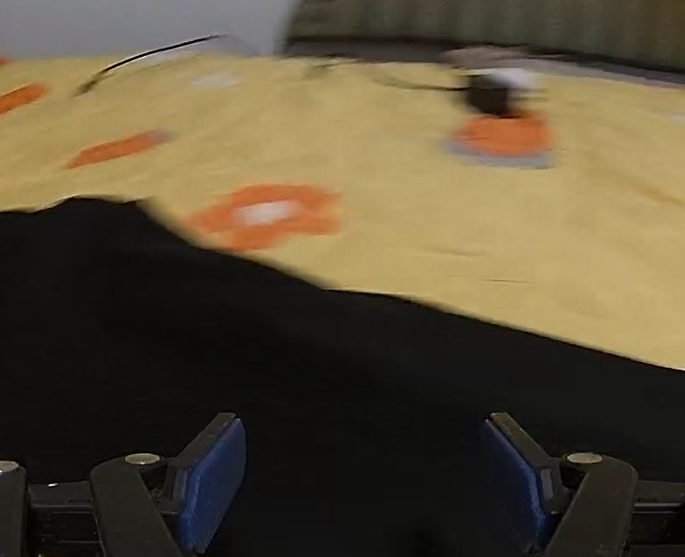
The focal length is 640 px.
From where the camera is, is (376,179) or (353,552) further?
(376,179)

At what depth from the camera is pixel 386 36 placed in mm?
1176

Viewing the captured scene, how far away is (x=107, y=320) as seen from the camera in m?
0.312

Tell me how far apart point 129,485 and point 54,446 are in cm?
17.6

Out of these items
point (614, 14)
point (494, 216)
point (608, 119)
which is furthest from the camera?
point (614, 14)

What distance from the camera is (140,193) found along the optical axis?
0.461 metres

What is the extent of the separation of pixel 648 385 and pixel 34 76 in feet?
2.819

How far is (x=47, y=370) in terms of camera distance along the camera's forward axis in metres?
0.276

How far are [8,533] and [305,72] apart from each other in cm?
77.1

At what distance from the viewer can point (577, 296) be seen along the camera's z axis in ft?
1.137

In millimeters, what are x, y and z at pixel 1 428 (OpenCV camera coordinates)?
(-145, 63, 241)

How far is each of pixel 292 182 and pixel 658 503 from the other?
413 millimetres

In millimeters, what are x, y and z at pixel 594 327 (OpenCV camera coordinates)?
(132, 26, 320)

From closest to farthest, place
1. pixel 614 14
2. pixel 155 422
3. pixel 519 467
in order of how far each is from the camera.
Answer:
pixel 519 467 < pixel 155 422 < pixel 614 14

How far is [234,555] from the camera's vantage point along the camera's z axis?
203 mm

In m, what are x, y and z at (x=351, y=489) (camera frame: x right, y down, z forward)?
(0.003, 0.077, 0.227)

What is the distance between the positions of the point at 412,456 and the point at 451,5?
1.080 metres

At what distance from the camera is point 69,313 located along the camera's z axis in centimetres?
31.5

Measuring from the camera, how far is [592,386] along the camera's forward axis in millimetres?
276

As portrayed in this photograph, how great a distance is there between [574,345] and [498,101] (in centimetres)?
41.6

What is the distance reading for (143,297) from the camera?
0.331m

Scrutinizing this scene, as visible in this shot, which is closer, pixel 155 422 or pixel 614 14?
pixel 155 422

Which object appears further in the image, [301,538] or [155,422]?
[155,422]
